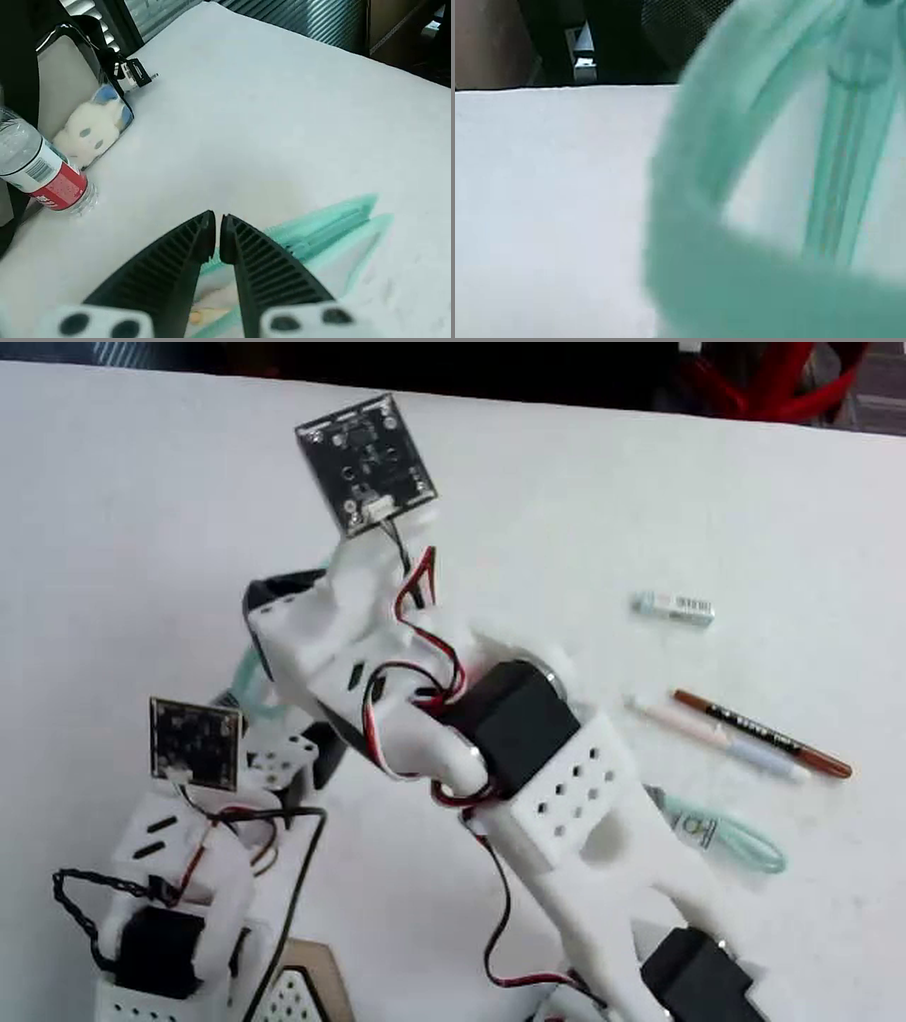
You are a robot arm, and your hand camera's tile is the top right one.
Which is further off, pixel (552, 227) or pixel (517, 49)? -> pixel (517, 49)
am i right that pixel (531, 196) is further from camera than pixel (624, 39) -> no
From the viewpoint of this shot, is pixel (524, 320) under 16 cm away? -> no
Next, the distance between pixel (577, 137) and pixel (624, 39). Measure in cm. -> 28 cm
depth from camera for pixel (473, 141)
Measure in cm. -> 45 cm
Measure pixel (552, 227) to pixel (531, 196), straight line. Measure in cm. -> 4 cm
Measure how far pixel (473, 141) and pixel (524, 320) are from each other. Measure in cm. -> 18 cm
How far does the camera sit from pixel (577, 137)? Measure in cm. -> 45 cm
